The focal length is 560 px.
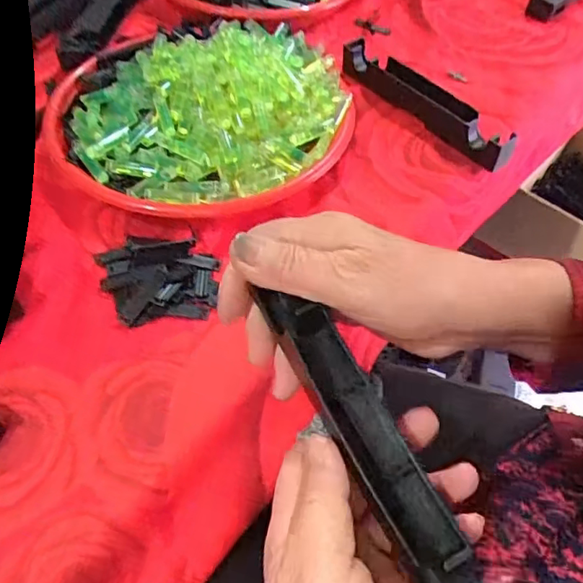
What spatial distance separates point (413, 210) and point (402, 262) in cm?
22.0

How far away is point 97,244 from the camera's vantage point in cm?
41.9

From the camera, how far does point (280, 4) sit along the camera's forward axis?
589mm

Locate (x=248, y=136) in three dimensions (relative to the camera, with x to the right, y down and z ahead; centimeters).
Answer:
(-3.4, -12.2, 44.3)

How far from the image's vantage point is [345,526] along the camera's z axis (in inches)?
8.53

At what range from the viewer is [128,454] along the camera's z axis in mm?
324

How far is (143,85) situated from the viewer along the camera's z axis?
46.1cm

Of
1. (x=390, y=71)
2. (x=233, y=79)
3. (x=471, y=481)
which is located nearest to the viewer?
(x=471, y=481)

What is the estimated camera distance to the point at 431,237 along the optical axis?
1.571ft

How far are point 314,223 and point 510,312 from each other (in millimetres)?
101

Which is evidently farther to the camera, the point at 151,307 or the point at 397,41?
the point at 397,41

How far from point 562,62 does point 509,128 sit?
0.142 m

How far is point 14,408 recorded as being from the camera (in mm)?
338

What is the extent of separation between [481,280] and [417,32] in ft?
1.392

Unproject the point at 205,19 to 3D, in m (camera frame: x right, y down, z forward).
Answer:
(-0.092, -0.291, 0.602)

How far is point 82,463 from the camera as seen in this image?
12.59 inches

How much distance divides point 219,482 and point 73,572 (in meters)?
0.090

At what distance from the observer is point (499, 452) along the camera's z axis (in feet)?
1.225

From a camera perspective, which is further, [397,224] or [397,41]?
[397,41]

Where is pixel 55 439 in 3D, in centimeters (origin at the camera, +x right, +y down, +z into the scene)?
(-13.7, 8.6, 32.7)

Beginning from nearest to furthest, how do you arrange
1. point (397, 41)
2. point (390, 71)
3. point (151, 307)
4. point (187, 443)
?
point (187, 443)
point (151, 307)
point (390, 71)
point (397, 41)

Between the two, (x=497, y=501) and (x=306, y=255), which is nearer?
(x=306, y=255)

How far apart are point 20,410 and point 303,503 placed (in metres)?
0.202
